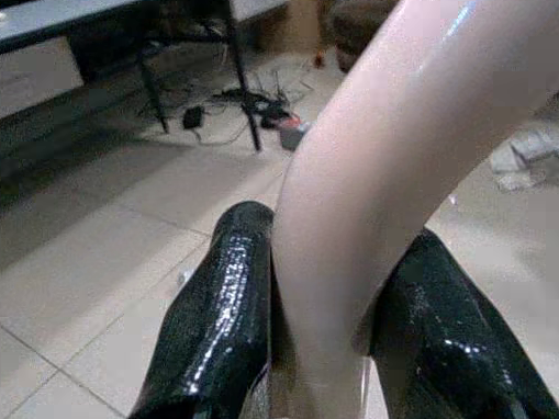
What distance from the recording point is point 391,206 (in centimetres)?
6.0

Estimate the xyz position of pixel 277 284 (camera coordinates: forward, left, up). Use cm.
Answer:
(7.2, 0.0, -1.2)

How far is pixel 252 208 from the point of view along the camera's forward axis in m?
0.085

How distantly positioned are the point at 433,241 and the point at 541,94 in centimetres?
2.9

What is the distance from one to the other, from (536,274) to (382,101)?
1.073 meters

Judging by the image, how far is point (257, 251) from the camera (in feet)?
0.226

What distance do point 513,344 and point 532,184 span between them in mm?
1343

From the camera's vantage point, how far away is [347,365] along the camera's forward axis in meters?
0.078

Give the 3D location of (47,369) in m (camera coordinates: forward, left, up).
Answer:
(0.973, 0.497, -0.342)

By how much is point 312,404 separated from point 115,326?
3.466 ft

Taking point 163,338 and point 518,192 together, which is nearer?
point 163,338

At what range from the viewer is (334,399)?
0.086 m

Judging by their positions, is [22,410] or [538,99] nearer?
[538,99]

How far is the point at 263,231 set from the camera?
2.89 inches

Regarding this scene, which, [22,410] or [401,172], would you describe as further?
[22,410]

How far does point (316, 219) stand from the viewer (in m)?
0.062

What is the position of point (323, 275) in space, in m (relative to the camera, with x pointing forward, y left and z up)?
(0.065, -0.006, -0.010)

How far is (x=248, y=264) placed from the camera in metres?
0.065

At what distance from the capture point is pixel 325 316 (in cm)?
6.9

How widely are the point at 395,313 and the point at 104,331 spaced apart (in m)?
1.087
